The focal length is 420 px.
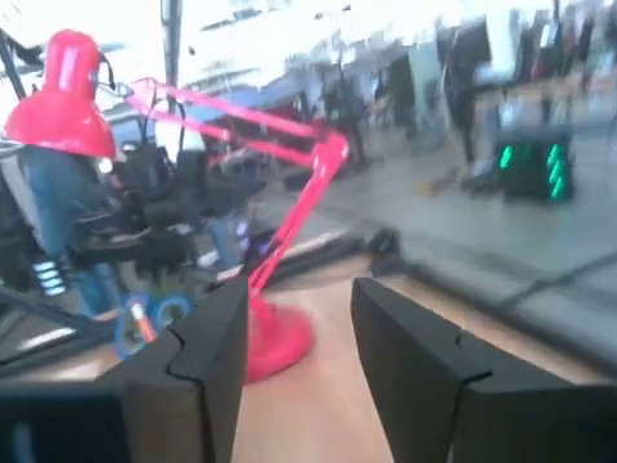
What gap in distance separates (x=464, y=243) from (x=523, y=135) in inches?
37.96

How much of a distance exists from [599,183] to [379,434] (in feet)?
11.572

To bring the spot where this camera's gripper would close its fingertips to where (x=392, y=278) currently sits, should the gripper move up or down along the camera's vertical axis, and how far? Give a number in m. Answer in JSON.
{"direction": "down", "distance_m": 0.052}

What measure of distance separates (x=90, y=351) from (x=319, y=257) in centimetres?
45.2

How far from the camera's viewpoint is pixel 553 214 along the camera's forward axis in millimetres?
3287

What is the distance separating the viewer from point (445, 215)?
3.646m

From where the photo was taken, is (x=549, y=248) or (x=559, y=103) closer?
(x=549, y=248)

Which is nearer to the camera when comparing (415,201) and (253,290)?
(253,290)

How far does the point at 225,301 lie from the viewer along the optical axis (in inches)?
3.44

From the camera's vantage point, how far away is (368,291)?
0.312 feet

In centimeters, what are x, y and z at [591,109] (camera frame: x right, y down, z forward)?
(196.1, -84.6, 308.6)

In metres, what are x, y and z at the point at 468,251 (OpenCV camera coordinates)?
(1.112, 0.140, 3.040)

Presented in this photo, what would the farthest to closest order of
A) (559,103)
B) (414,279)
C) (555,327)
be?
(559,103)
(414,279)
(555,327)

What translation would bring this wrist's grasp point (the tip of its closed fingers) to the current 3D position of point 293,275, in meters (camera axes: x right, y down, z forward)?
(-0.030, 0.066, 0.694)

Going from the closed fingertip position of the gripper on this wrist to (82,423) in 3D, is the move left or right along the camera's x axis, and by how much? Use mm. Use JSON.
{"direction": "left", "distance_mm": 19}

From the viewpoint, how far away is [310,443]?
1.241ft

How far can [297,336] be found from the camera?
52.7 centimetres

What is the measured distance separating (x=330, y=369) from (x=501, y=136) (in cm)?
337.6

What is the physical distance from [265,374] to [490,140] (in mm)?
3406

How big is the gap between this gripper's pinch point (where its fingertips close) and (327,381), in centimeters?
38.3

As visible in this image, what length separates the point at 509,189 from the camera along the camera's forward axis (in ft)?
11.397

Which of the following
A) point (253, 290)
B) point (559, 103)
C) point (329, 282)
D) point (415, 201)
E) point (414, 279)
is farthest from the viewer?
point (415, 201)

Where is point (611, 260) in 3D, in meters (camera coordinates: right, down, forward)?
(1.710, 0.165, 2.529)

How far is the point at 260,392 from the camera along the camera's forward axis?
1.541 feet

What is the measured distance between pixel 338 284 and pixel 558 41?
3170mm

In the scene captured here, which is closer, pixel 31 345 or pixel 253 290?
pixel 253 290

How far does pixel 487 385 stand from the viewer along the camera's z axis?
0.192 feet
